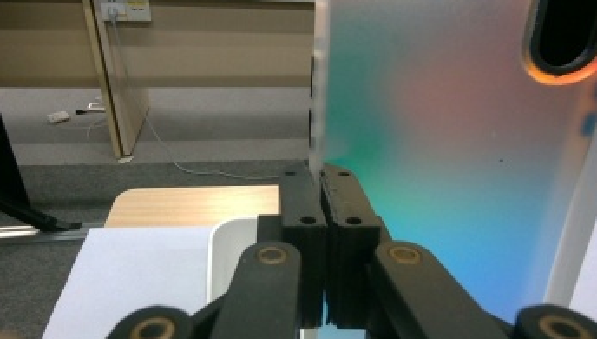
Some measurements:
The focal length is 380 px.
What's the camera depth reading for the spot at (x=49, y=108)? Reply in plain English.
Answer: Looking through the camera, the spot at (x=49, y=108) is about 1910 millimetres away.
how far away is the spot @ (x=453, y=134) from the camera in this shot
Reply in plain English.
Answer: The spot @ (x=453, y=134) appears at a camera distance of 141 millimetres.
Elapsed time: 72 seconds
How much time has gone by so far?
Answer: So far, 72 seconds have gone by.
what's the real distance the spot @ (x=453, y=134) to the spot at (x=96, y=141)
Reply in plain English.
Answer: The distance of the spot @ (x=453, y=134) from the spot at (x=96, y=141) is about 1849 millimetres.
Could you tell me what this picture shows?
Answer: A closed black robot gripper is in front of a frosted, translucent panel with colorful tints, beside a light wood surface, something white, and a grey carpeted floor.
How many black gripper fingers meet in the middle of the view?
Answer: Two black gripper fingers meet in the middle.
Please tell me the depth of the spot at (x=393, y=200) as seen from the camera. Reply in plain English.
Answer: The distance from the camera to the spot at (x=393, y=200) comes out to 151 millimetres.
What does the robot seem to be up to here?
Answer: Holding a closed gripper near a translucent panel
